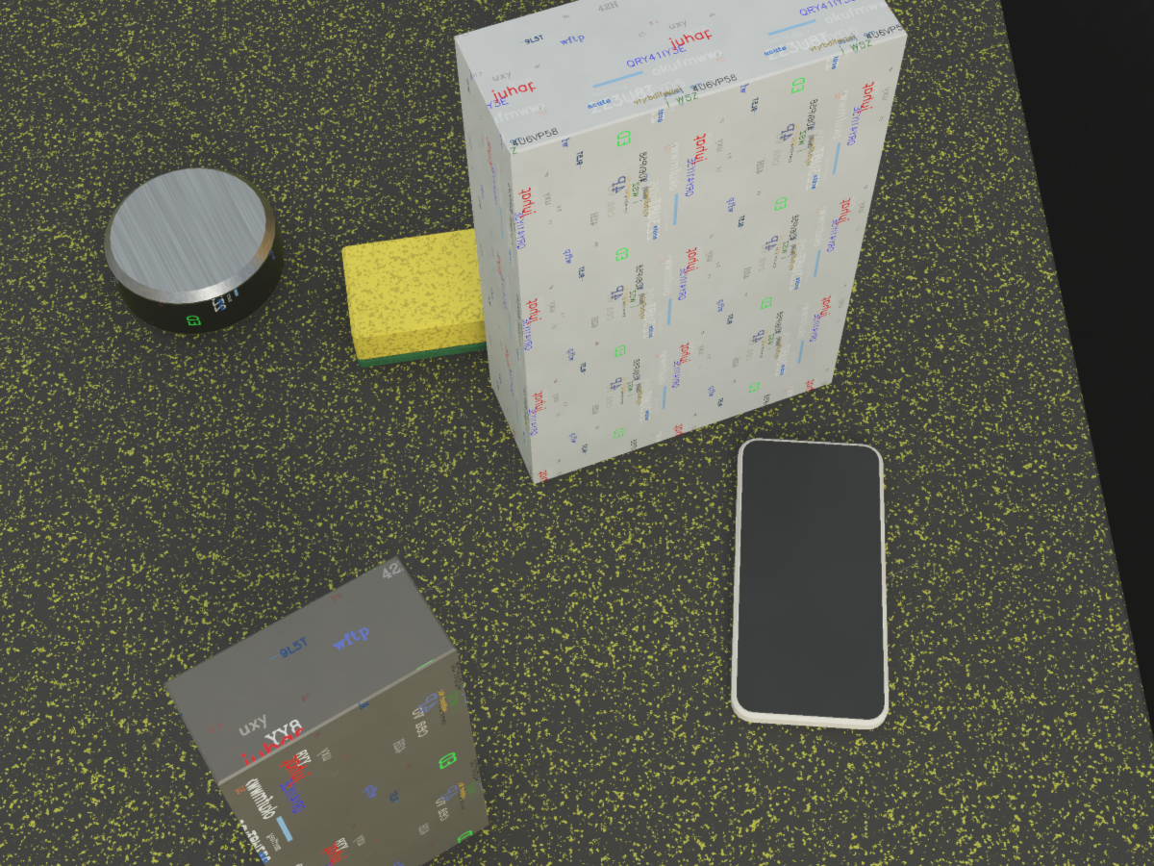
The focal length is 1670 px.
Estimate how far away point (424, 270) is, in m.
0.824
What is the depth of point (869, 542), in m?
0.767
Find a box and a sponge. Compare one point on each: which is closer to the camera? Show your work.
Box: pixel (341, 729), depth ≈ 54.8 cm
Sponge: pixel (414, 297), depth ≈ 81.5 cm
Comparison: 54.8 < 81.5
Answer: box
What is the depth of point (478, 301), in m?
0.814
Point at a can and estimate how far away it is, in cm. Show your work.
Position in the image: (194, 250)
Edge pixels: (113, 278), (276, 224)
Size in pixels = sqrt((276 - 113)^2 + (278 - 224)^2) = 172 px
Real size ≈ 8.3 cm
Distance from the camera = focal length * real size / size in pixels = 1670 * 8.3 / 172 = 80.6 cm
